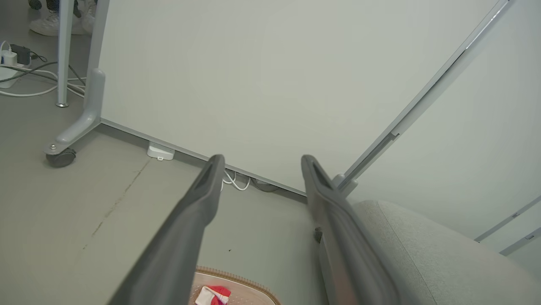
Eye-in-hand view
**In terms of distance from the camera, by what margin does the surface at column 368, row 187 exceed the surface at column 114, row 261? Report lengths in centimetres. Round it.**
49 centimetres.

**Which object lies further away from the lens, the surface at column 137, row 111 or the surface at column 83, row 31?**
The surface at column 83, row 31.

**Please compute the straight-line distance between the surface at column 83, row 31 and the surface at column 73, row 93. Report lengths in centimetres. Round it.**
75 centimetres.

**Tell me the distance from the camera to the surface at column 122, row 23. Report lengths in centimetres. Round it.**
54 centimetres.

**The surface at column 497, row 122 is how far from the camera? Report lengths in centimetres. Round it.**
78 centimetres.

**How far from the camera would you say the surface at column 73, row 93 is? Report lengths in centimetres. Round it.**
81 centimetres.

